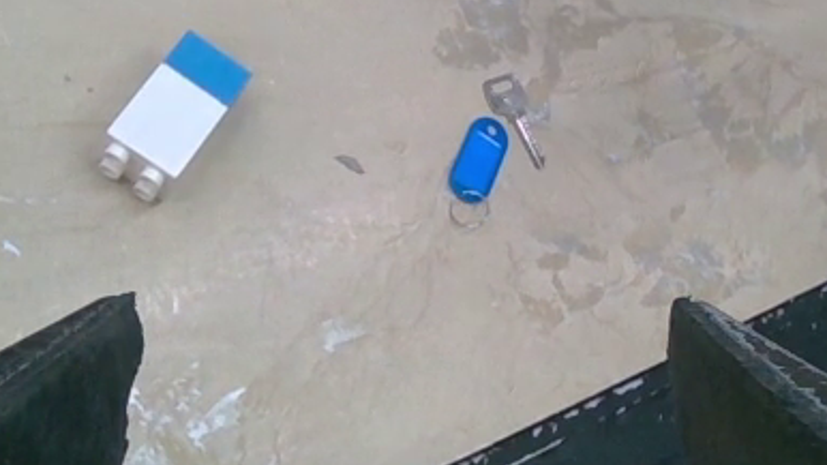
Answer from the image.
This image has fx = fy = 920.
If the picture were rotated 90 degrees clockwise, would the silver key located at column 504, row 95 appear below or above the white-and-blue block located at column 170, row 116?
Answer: Below.
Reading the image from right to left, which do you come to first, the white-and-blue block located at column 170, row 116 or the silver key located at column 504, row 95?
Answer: The silver key.
